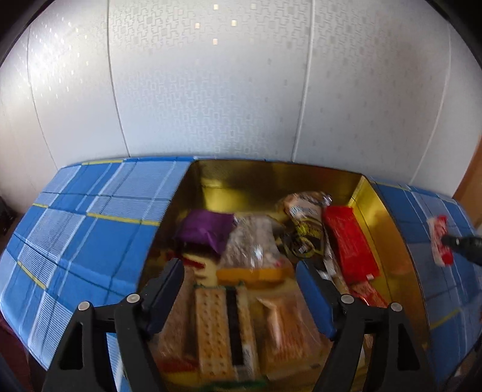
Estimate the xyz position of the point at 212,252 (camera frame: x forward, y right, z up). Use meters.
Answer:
(0.199, -0.032, -0.062)

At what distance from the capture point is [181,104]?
1.051ft

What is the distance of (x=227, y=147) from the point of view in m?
0.382

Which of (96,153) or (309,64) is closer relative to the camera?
(309,64)

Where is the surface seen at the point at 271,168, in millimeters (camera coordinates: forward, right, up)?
(266, 43, 41)

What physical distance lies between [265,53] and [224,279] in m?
0.345

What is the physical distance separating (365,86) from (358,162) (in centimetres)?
18.6

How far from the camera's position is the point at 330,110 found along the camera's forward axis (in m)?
0.308

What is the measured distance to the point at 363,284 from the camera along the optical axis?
0.162 metres

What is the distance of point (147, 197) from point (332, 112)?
0.375m

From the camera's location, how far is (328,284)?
7.7 centimetres

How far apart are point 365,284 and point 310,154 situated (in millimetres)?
289

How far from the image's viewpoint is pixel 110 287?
15.7 cm

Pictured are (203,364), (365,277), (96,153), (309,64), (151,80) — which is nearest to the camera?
(203,364)

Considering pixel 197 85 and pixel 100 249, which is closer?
pixel 100 249

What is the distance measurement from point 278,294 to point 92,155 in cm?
55.4

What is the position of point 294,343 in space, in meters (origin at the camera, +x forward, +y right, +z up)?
(0.112, 0.045, -0.121)

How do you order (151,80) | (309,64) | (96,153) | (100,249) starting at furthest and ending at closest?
(96,153) > (151,80) > (309,64) > (100,249)

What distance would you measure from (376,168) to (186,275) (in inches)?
18.74

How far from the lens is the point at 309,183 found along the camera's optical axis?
277 millimetres

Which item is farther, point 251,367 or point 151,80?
point 151,80

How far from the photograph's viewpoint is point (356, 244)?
198 millimetres

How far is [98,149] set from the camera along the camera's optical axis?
380 mm
